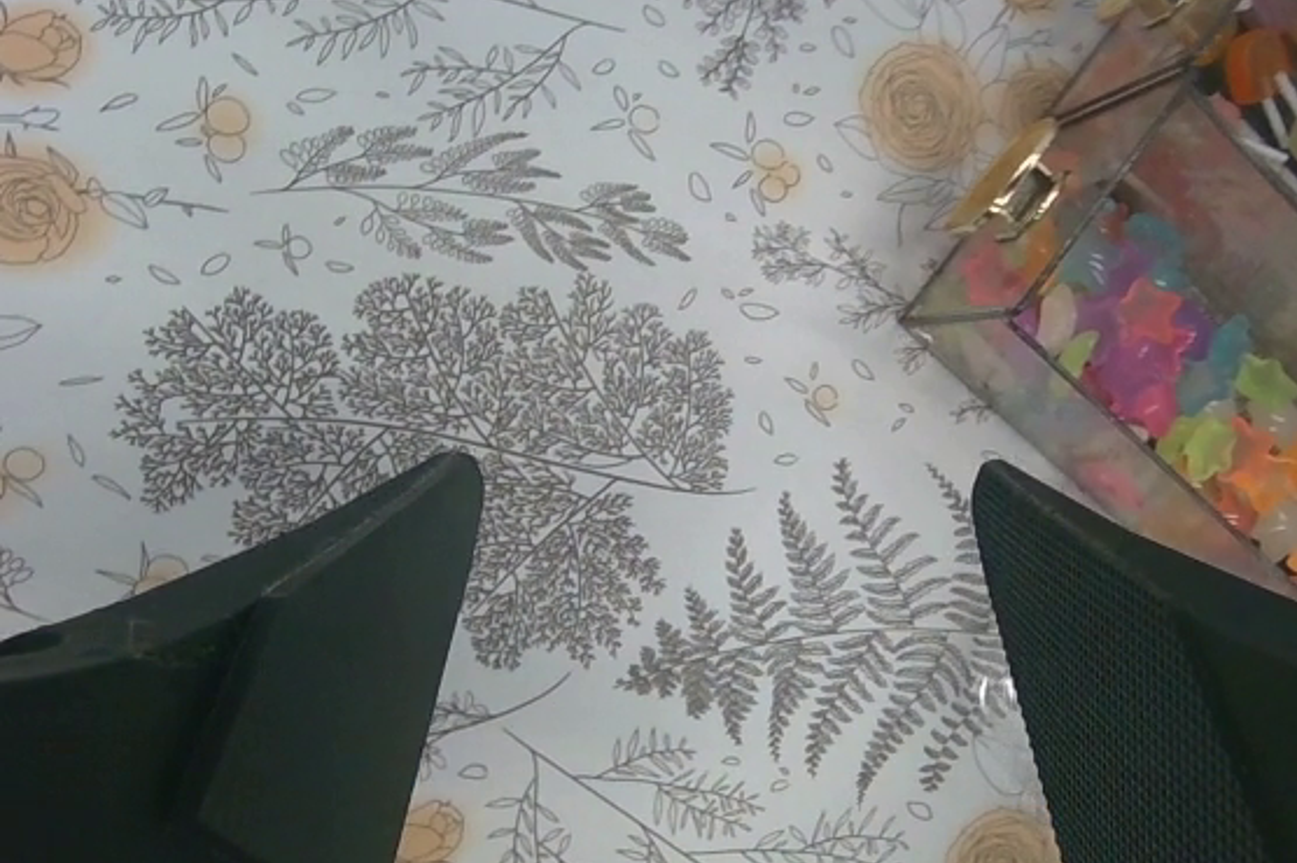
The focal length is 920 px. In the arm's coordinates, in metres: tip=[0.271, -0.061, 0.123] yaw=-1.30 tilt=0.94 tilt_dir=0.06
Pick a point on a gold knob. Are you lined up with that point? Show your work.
Gold knob: at (1018, 187)
Spot straight below the gripper: (617, 447)
Gap right in the image ≈ 0.100 m
Gap up in the image ≈ 0.070 m
Image right, in the arm's axes = (cos(yaw), sin(yaw)) = (cos(-1.30), sin(-1.30)) = (0.267, -0.964)
Image up, in the arm's axes = (-sin(yaw), cos(yaw)) = (0.964, 0.267)
Move = gap right × image right + gap up × image up = 0.100 × (0.267, -0.964) + 0.070 × (0.964, 0.267) = (0.094, -0.078) m
Target = tip + move = (0.271, -0.061) + (0.094, -0.078) = (0.365, -0.139) m
Length of the move = √(0.094² + (-0.078)²) = 0.122 m
Lined up (within 0.02 m)? 0.122 ≥ 0.02, so no
